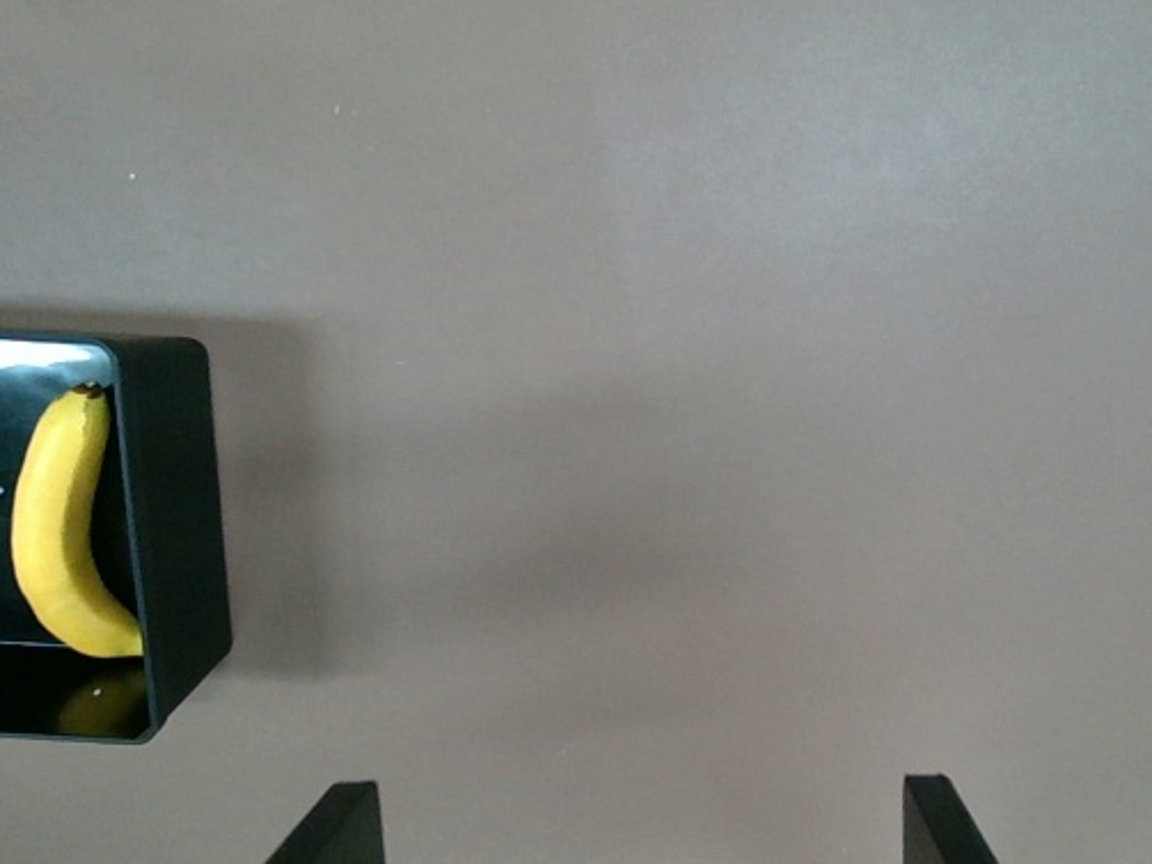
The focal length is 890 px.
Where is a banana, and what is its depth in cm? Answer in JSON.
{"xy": [58, 576], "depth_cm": 53.9}
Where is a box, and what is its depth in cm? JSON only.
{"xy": [154, 512], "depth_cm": 50.6}
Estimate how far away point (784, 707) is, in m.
0.61
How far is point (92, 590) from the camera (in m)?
0.56
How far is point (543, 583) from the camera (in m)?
0.60
